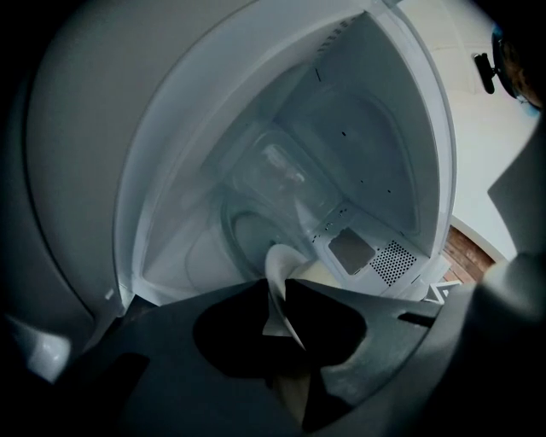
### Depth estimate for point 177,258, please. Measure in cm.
8.2

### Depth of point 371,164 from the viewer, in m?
0.153

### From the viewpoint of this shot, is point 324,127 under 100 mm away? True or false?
False.

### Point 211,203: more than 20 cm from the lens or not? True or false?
False.

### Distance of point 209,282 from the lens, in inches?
3.5

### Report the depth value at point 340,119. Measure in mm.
128

